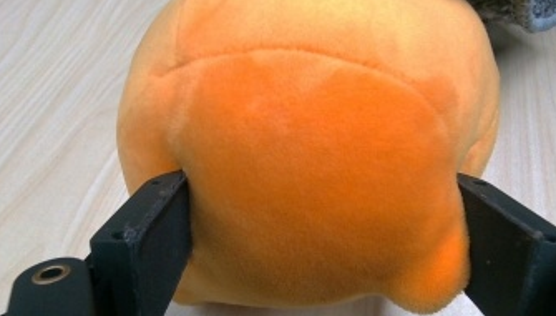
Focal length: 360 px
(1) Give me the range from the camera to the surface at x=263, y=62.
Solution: approx. 2.9 inches
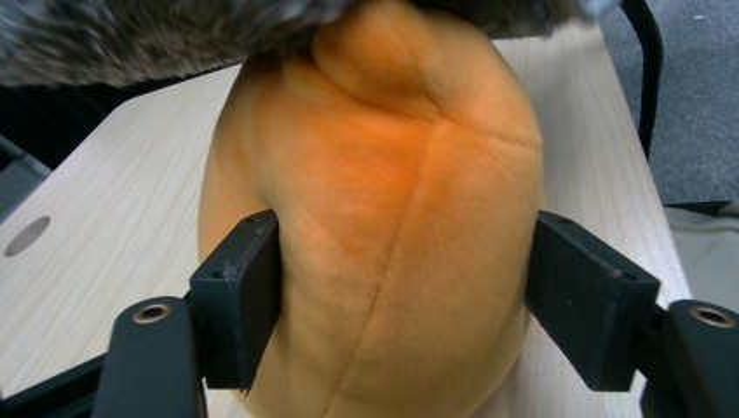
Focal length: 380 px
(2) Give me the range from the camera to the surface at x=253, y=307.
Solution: approx. 2.9 inches
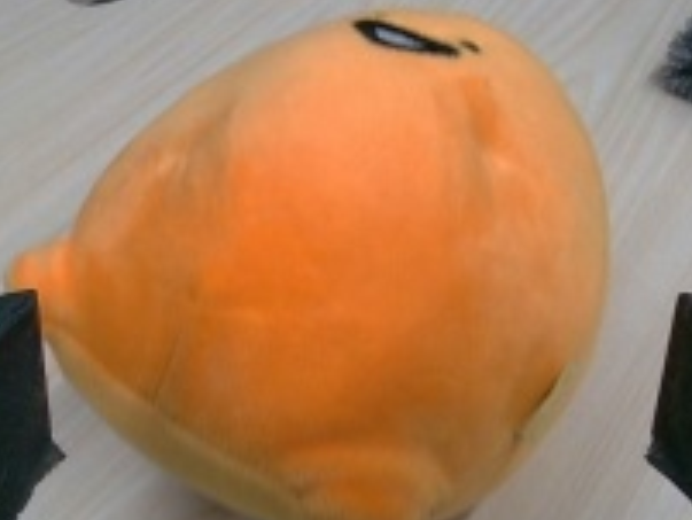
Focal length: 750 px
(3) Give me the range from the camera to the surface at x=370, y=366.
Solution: approx. 4.0 inches
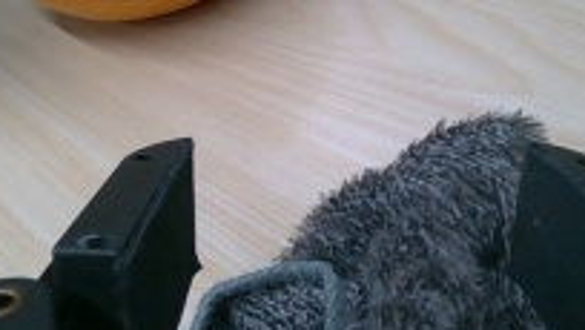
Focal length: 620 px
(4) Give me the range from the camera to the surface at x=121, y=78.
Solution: approx. 9.5 inches
